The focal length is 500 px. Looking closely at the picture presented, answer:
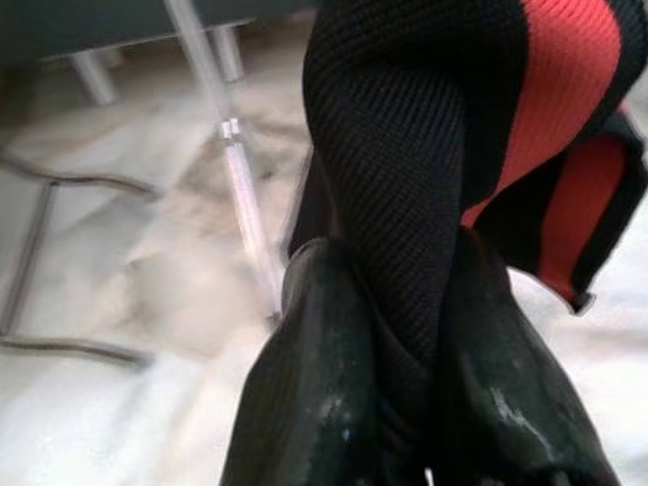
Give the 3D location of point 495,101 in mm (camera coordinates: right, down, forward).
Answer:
(24, -20, 67)

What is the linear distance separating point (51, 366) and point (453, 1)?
103.4 cm

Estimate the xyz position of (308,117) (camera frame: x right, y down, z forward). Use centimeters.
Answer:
(-0.2, -1.8, 6.9)

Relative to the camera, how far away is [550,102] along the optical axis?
68mm

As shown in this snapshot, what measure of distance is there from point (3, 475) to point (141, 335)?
0.287 metres

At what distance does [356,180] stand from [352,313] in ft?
0.057

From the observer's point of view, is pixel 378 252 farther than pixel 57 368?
No

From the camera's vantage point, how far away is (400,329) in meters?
0.065

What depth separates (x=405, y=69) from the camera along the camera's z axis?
0.063m

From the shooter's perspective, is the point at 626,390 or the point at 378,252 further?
the point at 626,390

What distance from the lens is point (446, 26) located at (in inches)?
2.36

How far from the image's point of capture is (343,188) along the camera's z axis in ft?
0.218

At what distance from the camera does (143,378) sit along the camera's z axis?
880mm

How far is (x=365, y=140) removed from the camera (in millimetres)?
64

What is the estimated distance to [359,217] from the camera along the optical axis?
6.6 cm

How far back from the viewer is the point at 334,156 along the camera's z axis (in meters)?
0.066

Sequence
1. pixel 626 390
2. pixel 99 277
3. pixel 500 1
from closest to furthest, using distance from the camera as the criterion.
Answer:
pixel 500 1
pixel 626 390
pixel 99 277

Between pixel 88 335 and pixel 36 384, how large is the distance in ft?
0.371

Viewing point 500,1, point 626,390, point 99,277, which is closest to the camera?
point 500,1

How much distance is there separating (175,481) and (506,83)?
2.813 feet

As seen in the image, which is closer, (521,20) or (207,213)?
(521,20)

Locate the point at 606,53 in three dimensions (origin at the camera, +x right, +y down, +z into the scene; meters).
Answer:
(0.039, -0.026, 0.064)

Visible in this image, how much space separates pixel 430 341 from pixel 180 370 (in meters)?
0.875
